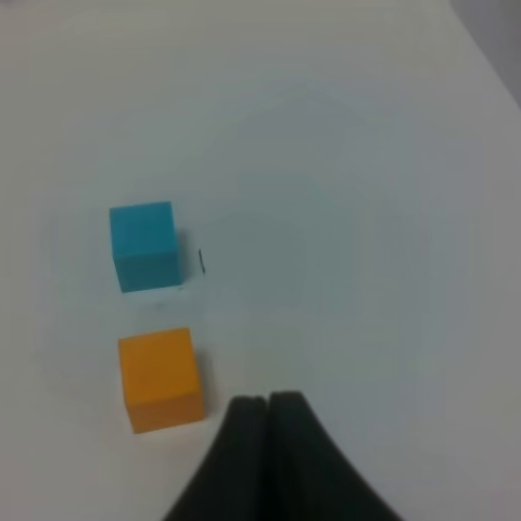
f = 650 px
If you swept your eyes up from the bottom edge of the picture, which of the blue cube at x=142, y=228 or the orange cube at x=162, y=385 would you come to first? Answer in JSON.
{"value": "the orange cube"}
Which image direction, right or left, takes a centred tool toward the blue cube at x=142, y=228? Answer in JSON.
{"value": "left"}
Would pushing the orange cube at x=162, y=385 toward the gripper mean moving it leftward in the camera's view? Answer in JSON.
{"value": "no"}
Hooking the blue cube at x=142, y=228 and towing it leftward across the picture would take it which way, toward the centre or away from the centre? Answer in JSON.
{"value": "away from the centre"}
Where should a robot be, left or right of the orange cube at x=162, y=385, to pull it away from the side edge of the picture it's nearest? Answer in JSON.
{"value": "right"}
